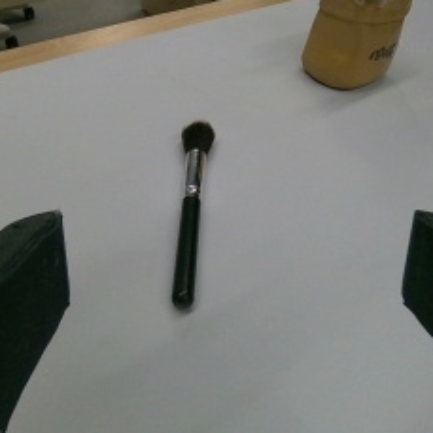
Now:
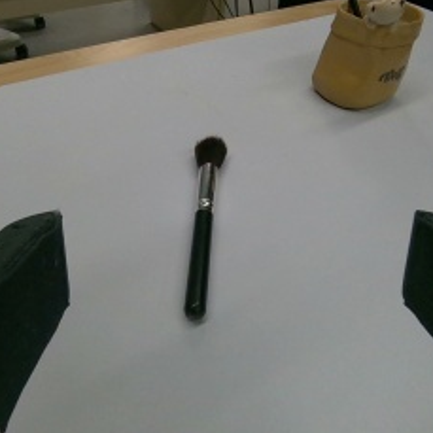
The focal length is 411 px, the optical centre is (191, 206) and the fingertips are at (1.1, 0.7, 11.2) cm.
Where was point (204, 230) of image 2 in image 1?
[191, 217]
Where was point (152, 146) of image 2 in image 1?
[139, 133]
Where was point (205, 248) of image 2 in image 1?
[192, 236]
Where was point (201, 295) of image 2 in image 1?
[189, 284]
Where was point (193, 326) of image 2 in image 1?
[181, 315]
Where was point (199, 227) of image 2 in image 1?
[186, 215]
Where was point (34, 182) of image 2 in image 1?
[23, 176]
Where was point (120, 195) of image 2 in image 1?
[107, 185]
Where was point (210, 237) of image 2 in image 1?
[198, 224]
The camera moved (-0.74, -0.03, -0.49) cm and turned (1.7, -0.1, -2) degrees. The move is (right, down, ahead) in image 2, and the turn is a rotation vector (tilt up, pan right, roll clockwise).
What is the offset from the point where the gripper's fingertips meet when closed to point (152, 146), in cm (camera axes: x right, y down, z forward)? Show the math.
Match in image 1: (139, 133)
Lens distortion: small
With the camera's turn undone = (139, 133) rotated by (-1.7, 0.1, 2) degrees = (142, 144)
Parallax in x = 142 - 152 = -10 px
Pixels from centre = 142 - 191 = -49 px
Depth = (focal length * move right - pixels from centre * move ahead) / parallax = (411 * (-0.74) - (-49) * (-0.49)) / (-10) = (-304.14 - 24.01) / (-10) = -328.15 / (-10) = 32.8 cm
Right of the camera = (x - centre x) * depth / focal length = (152 - 191) * 32.8 / 411 = -3.1 cm
Down from the camera = (y - centre y) * depth / focal length = (146 - 206) * 32.8 / 411 = -4.8 cm
From the fingertips = (right, down, depth) - fingertips = (-3.1, -4.8, 32.8) - (1.1, 0.7, 11.2) = (-4.2, -5.5, 21.6) cm
Between the fingers? no
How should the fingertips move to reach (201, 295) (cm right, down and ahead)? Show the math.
Match in image 1: (189, 284)
Lens distortion: small
With the camera's turn undone = (189, 284) rotated by (-1.7, 0.1, 2) degrees = (187, 297)
Parallax in x = 187 - 201 = -14 px
Pixels from centre = 187 - 191 = -4 px
Depth = (focal length * move right - pixels from centre * move ahead) / parallax = (411 * (-0.74) - (-4) * (-0.49)) / (-14) = (-304.14 - 1.96) / (-14) = -306.1 / (-14) = 21.9 cm
Right of the camera = (x - centre x) * depth / focal length = (201 - 191) * 21.9 / 411 = 0.5 cm
Down from the camera = (y - centre y) * depth / focal length = (295 - 206) * 21.9 / 411 = 4.7 cm
From the fingertips = (right, down, depth) - fingertips = (0.5, 4.7, 21.9) - (1.1, 0.7, 11.2) = (-0.6, 4.0, 10.7) cm
Between the fingers? no
